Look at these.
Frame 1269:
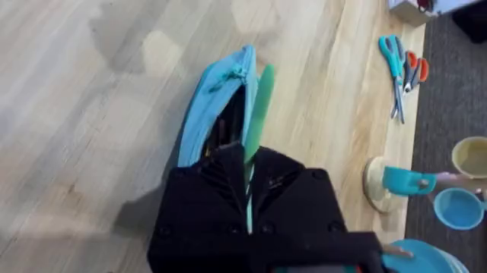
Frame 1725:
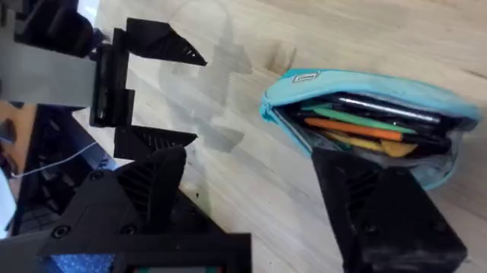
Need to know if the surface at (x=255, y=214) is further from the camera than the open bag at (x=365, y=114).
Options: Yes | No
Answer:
Yes
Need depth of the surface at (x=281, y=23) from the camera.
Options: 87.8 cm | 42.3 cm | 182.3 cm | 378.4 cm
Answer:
42.3 cm
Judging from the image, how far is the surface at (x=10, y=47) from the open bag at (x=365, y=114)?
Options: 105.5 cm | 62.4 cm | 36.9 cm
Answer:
36.9 cm
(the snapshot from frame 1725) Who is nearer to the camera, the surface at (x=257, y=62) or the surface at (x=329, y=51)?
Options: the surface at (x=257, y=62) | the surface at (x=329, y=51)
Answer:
the surface at (x=329, y=51)
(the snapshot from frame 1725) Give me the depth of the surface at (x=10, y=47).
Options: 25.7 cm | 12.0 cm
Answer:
25.7 cm
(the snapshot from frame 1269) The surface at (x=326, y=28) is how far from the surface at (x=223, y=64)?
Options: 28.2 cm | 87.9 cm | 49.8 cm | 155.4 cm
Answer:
28.2 cm
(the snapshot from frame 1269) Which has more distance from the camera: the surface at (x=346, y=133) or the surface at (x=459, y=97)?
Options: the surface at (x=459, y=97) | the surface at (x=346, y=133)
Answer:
the surface at (x=459, y=97)
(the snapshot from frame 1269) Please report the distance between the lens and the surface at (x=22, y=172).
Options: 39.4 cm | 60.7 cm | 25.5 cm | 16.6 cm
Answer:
25.5 cm
